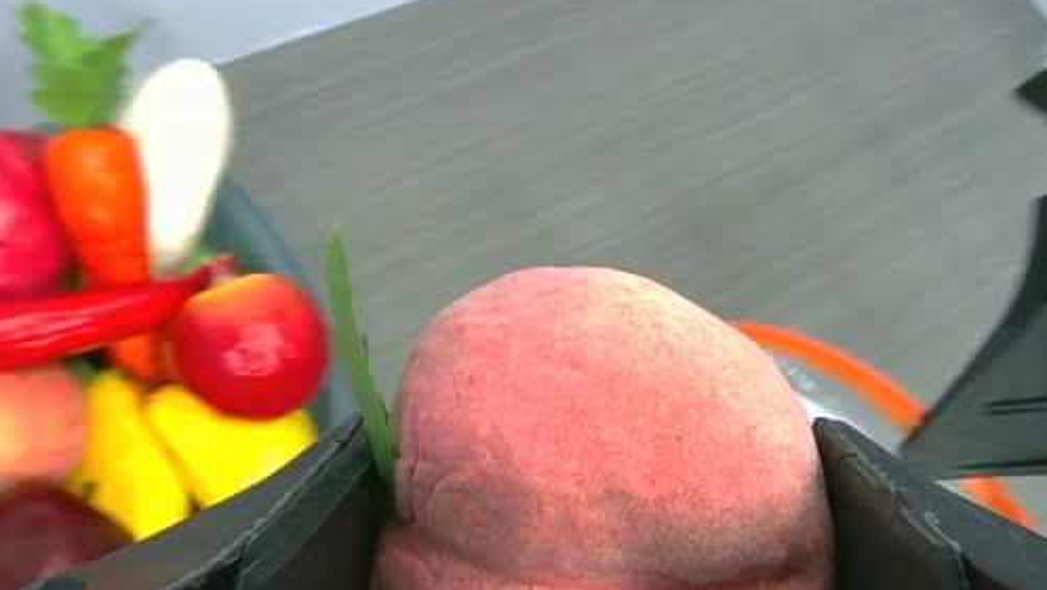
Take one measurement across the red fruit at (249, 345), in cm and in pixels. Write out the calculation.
True span ≈ 6.9 cm
Opposite edges: (234, 282), (268, 419)
Span in the image = sqrt((268 - 234)^2 + (419 - 282)^2) = 141 px
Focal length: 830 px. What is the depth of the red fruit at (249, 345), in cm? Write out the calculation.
Distance = focal length * true span / span in the image = 830 * 6.9 / 141 = 40.6 cm
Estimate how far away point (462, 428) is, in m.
0.109
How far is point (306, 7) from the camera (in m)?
0.583
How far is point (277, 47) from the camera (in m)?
0.595
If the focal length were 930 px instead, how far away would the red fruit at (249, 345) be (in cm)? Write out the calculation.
Distance = focal length * true span / span in the image = 930 * 6.9 / 141 = 45.5 cm
